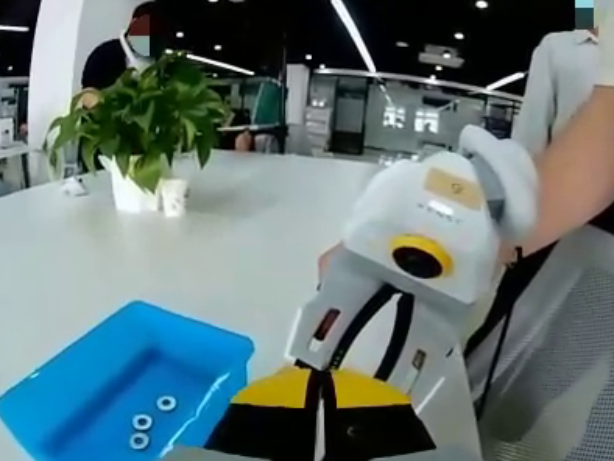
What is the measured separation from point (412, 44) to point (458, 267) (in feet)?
17.336

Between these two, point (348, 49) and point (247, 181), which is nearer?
point (247, 181)

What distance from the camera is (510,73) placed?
4179mm

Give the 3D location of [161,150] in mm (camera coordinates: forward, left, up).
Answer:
(557, 271, 147)

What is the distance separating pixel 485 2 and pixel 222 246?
4.076 metres

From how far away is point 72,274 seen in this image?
368mm

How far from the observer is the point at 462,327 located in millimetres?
162

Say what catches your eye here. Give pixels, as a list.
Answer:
- potted plant [144,128]

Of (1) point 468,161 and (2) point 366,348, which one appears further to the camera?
(2) point 366,348

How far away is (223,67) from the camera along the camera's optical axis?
444.4 centimetres

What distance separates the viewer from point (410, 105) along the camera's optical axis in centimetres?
463.7

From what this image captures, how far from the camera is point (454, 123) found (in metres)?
4.611

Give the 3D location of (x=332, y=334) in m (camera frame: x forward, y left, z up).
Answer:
(0.164, -0.013, -0.053)

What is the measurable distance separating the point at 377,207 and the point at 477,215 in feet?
0.145

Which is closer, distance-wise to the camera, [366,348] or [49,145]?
[366,348]

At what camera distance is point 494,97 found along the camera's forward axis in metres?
4.399

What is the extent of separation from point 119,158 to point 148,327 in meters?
0.396

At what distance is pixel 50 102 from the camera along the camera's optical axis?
2.181m
